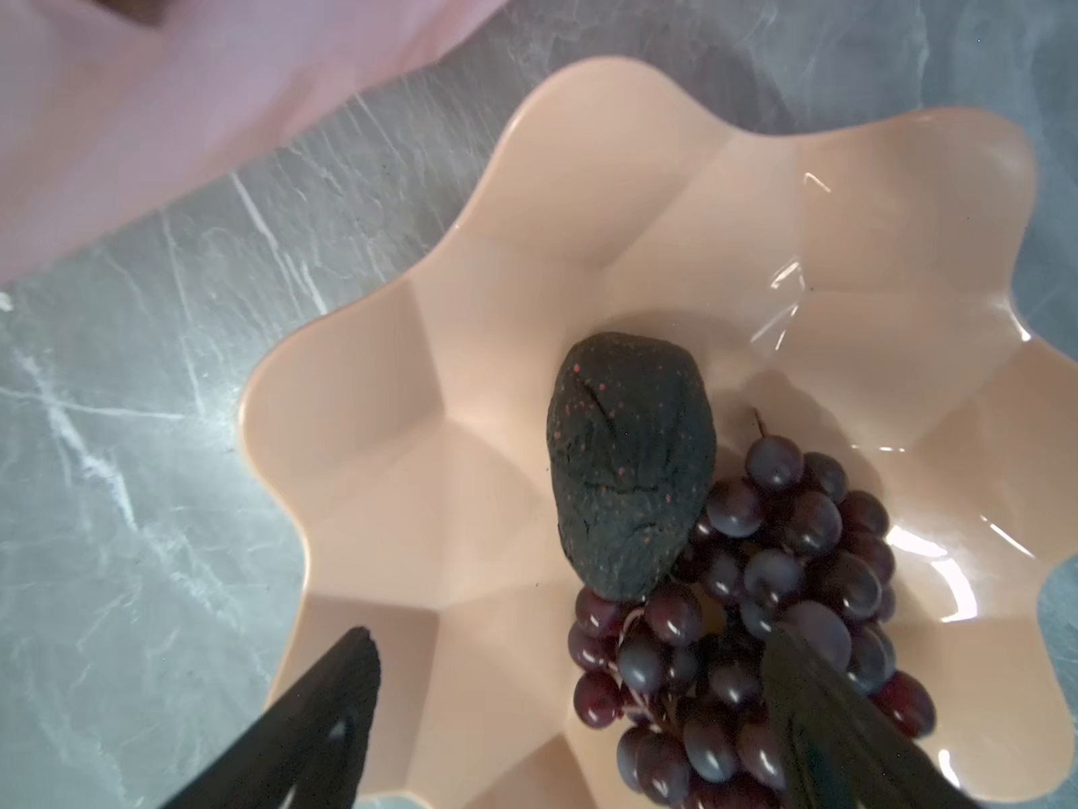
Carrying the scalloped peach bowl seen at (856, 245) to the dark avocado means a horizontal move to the left in the frame.
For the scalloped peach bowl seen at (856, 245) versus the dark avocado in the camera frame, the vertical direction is up.
